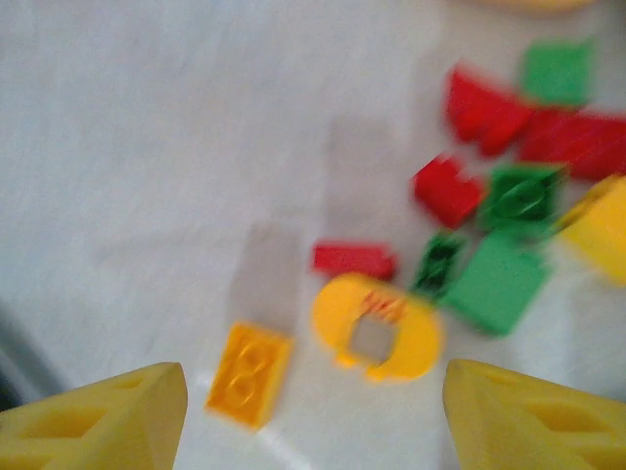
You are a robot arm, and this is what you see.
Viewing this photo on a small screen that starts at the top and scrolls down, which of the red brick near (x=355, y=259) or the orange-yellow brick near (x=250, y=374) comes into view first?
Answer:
the red brick
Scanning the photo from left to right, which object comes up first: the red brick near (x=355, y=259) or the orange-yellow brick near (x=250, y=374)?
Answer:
the orange-yellow brick
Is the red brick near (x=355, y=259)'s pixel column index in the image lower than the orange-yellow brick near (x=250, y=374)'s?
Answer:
no
